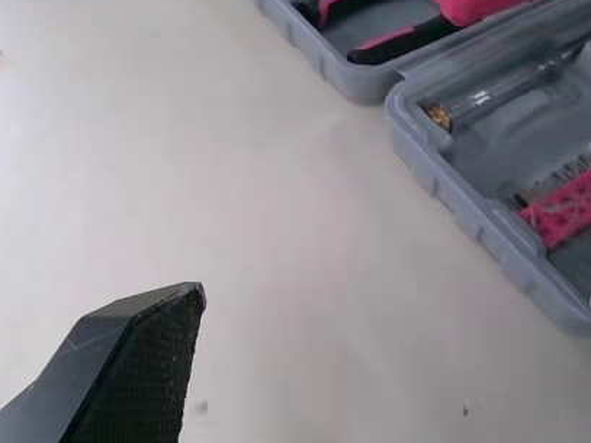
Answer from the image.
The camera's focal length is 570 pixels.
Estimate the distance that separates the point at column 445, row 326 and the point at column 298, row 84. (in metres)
0.130
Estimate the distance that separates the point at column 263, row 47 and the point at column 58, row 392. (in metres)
0.236
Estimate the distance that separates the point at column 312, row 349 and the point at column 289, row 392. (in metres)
0.017
